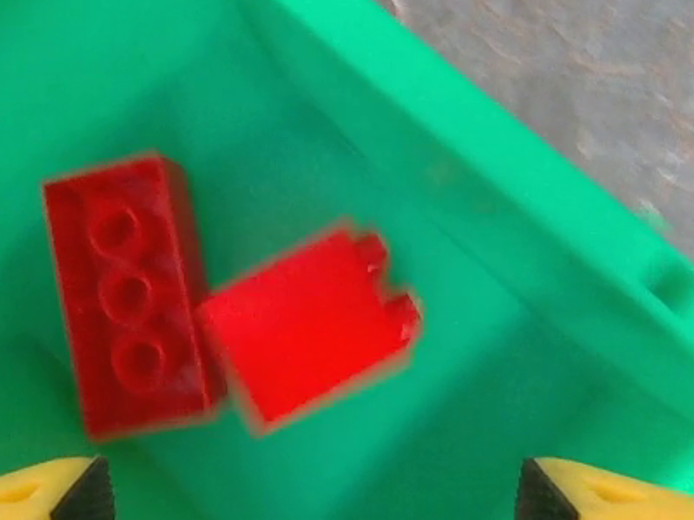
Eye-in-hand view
Which is nearest the camera out of the spot at pixel [571, 193] and the spot at pixel [693, 463]? Answer: the spot at pixel [571, 193]
Which is nearest the camera out of the spot at pixel [219, 153] and the spot at pixel [158, 266]? Answer: the spot at pixel [158, 266]
Which is nearest the camera out of the spot at pixel [590, 519] and the spot at pixel [292, 65]? Answer: the spot at pixel [590, 519]
